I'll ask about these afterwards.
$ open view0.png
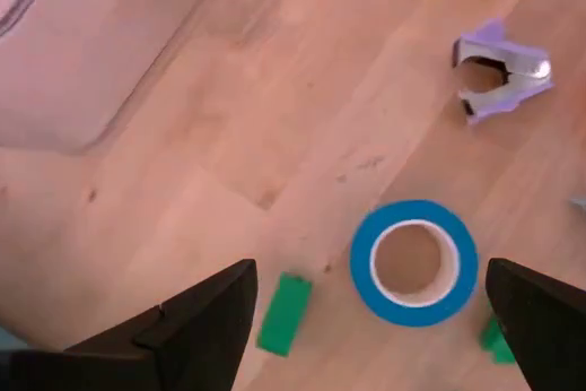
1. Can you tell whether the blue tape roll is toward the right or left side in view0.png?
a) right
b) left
a
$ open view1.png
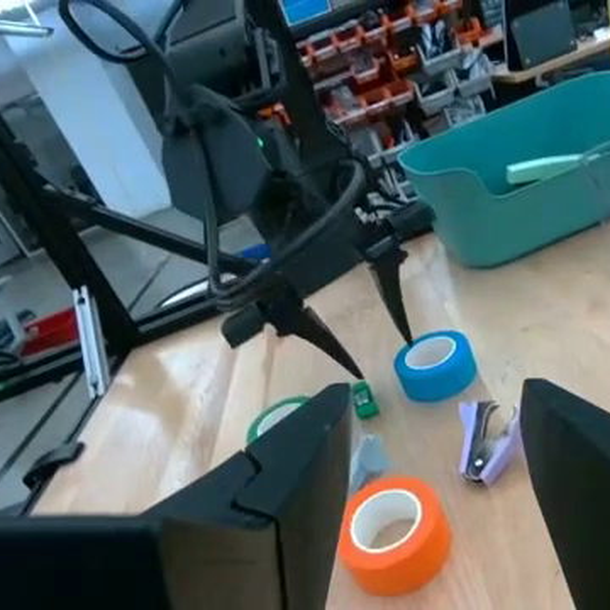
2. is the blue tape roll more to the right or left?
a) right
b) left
a
